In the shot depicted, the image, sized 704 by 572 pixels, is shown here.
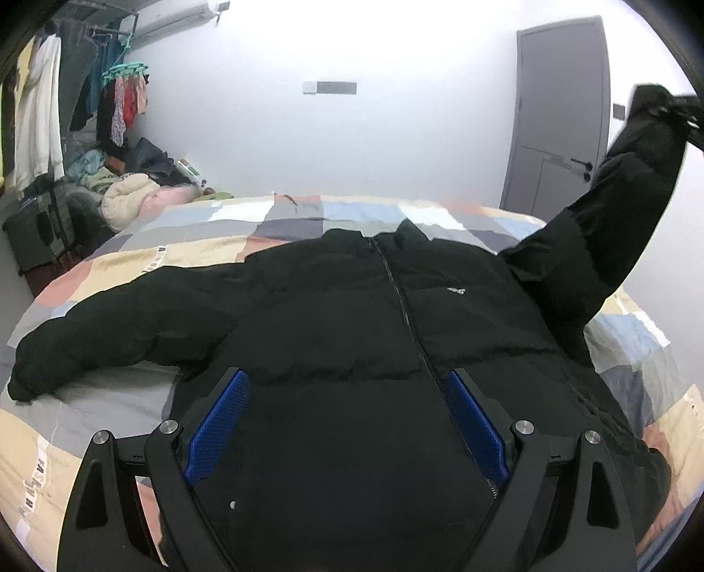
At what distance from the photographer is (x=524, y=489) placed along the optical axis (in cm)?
4.4

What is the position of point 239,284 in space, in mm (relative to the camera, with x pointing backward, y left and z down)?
(-392, 162, -17)

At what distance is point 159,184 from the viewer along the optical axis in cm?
135.7

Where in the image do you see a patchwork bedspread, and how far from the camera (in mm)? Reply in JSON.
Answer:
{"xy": [131, 263], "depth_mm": 508}

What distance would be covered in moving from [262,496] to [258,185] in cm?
190.0

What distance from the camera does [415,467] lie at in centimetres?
19.0

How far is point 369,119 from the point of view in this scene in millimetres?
1551

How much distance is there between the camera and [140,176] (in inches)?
48.91

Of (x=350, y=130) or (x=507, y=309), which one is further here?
(x=350, y=130)

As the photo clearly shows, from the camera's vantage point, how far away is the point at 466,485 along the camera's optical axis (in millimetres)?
168

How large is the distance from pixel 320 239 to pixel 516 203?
185.8cm

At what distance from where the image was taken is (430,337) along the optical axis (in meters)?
0.340

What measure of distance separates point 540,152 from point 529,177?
0.222 meters

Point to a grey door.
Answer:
(562, 118)

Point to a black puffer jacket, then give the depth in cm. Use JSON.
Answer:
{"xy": [352, 325], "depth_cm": 34.5}

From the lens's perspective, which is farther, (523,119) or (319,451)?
(523,119)

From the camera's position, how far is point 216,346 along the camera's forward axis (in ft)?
1.000

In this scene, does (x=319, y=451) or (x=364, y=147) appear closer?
(x=319, y=451)

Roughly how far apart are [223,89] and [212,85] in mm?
94

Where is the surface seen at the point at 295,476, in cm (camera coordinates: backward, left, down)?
(-18.8, 4.2, 15.1)
